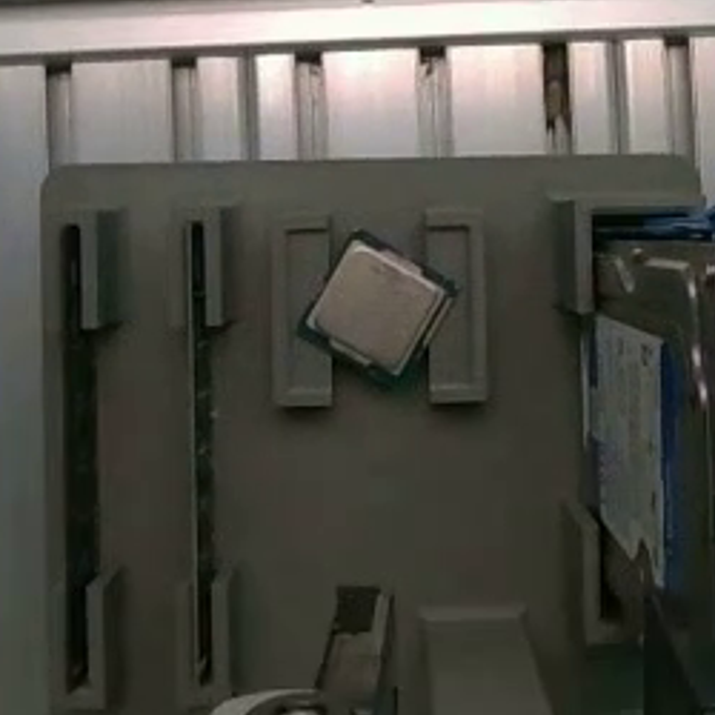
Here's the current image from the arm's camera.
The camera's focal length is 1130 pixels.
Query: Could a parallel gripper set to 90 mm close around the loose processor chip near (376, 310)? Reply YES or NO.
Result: YES.
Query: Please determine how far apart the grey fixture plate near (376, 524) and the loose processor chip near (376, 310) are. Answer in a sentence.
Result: The distance of the grey fixture plate near (376, 524) from the loose processor chip near (376, 310) is about 68 mm.
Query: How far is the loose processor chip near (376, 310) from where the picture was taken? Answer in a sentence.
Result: The loose processor chip near (376, 310) appears at a camera distance of 343 mm.
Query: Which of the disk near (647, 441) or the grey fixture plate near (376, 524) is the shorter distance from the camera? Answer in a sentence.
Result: Looking at the disk near (647, 441) and the grey fixture plate near (376, 524), the camera sits closer to the disk.
